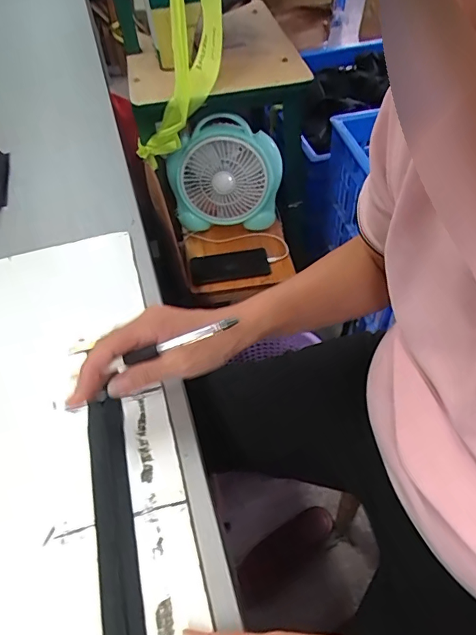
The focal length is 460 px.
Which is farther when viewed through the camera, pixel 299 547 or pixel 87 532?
pixel 299 547

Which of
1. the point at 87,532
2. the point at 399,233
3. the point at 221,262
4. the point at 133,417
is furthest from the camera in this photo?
the point at 221,262

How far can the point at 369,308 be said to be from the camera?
0.484m

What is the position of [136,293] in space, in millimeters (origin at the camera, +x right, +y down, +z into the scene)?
(-166, -39, 754)

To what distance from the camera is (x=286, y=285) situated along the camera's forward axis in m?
0.444

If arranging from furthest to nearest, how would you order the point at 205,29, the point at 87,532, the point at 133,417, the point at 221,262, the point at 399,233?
the point at 221,262, the point at 205,29, the point at 133,417, the point at 87,532, the point at 399,233

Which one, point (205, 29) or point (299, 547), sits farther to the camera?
point (299, 547)

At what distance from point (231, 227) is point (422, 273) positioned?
0.764 meters

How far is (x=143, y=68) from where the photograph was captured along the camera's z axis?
35.24 inches

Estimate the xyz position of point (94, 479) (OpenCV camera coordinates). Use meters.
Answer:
(-0.121, 0.137, 0.388)

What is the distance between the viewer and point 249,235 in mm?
1041

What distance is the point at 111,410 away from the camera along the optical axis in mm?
426

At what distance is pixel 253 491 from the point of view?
1.048 m

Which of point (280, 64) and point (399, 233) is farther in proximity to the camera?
point (280, 64)

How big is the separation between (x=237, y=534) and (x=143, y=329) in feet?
2.595

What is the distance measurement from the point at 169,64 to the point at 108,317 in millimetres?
529

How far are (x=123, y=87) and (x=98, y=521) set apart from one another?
2.677 meters

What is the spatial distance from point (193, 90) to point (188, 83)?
1.9cm

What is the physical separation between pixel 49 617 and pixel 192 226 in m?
0.838

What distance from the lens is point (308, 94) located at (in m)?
1.321

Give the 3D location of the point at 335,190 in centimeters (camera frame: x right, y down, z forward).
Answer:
(23.4, -30.5, 110.8)

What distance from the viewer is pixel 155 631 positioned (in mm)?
323

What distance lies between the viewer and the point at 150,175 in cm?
75.4
